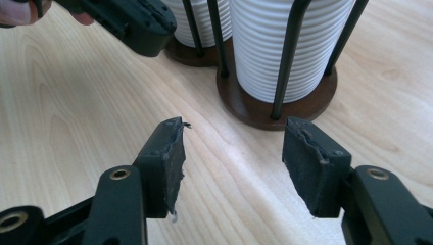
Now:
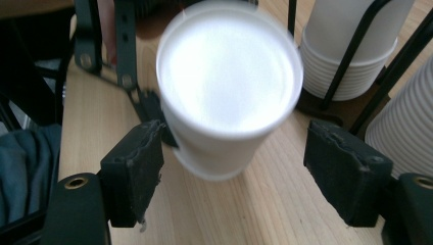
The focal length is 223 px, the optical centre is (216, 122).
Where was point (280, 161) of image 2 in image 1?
[170, 115]
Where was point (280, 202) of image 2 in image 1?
hidden
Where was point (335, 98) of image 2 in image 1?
[208, 44]
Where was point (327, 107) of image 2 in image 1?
[203, 54]
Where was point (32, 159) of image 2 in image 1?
out of view
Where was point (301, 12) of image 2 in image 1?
out of view
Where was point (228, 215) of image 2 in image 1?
hidden
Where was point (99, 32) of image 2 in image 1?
out of view
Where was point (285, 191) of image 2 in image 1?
hidden
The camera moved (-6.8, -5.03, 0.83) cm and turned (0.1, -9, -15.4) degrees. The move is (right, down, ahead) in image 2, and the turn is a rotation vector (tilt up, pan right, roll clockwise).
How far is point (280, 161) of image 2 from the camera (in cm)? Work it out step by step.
Same point in image 1: (170, 115)
Lens distortion: small
With the camera's turn undone = (170, 115) rotated by (-0.1, 9, 15.4) degrees = (209, 108)
Disparity in x = 209 - 280 = -71 px
Pixels from centre = 209 - 216 = -7 px
Depth = (focal length * move right - pixels from centre * move ahead) / disparity = (223 * (-6.8) - (-7) * 0.83) / (-71) = (-1516.4 - (-5.81)) / (-71) = -1510.59 / (-71) = 21.3 cm
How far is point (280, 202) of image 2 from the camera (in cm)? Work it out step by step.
Same point in image 1: hidden, so can't triangulate
Depth by eye ≈ 19.2 cm
